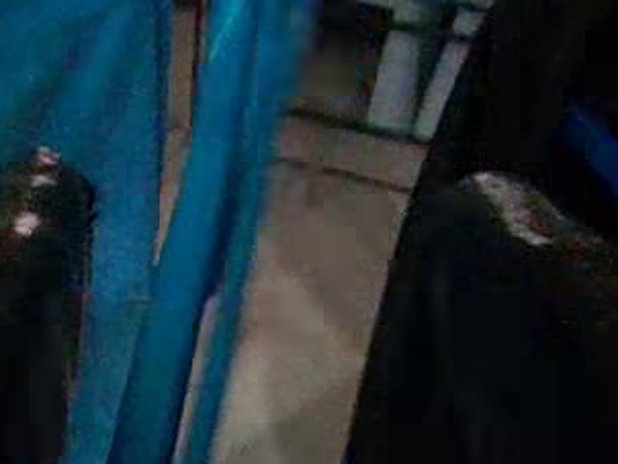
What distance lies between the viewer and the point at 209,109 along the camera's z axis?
4.12 inches

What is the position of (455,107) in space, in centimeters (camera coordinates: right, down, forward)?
(4.1, -3.5, 24.1)

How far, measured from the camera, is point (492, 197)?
9.6 centimetres

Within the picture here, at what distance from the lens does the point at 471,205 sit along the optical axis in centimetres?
9.7

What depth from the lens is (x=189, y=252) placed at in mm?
95

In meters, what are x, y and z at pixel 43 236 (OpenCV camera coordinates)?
(-0.026, 0.000, 0.078)

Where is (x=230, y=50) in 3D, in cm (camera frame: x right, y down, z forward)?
(-1.1, -2.5, 11.1)

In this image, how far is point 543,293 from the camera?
0.253 ft

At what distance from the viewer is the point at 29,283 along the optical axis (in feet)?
0.230

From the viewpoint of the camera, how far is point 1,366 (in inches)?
2.44

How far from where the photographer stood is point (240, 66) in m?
0.110

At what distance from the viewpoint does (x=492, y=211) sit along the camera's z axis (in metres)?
0.093
